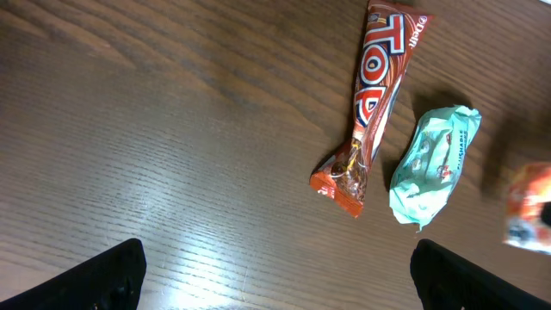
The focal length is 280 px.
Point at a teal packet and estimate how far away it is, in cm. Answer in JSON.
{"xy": [427, 173], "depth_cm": 24.3}
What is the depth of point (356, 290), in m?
0.293
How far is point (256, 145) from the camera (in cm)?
24.3
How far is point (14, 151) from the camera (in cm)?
21.0
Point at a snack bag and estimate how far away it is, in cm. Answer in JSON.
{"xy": [529, 195], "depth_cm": 23.5}
